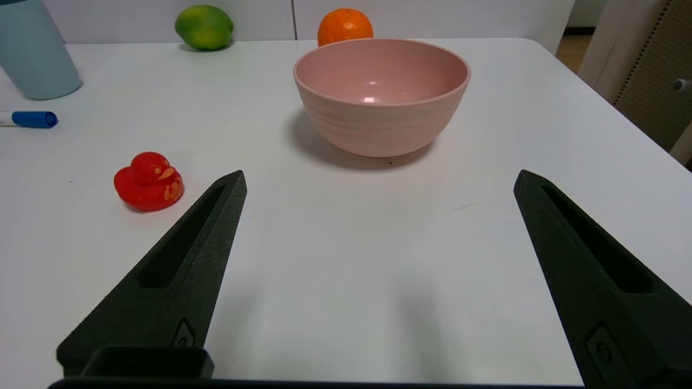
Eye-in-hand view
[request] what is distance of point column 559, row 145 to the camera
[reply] Approximately 34.1 centimetres.
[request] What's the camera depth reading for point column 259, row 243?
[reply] Approximately 25.2 centimetres.
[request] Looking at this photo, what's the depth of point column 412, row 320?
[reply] Approximately 20.4 centimetres.
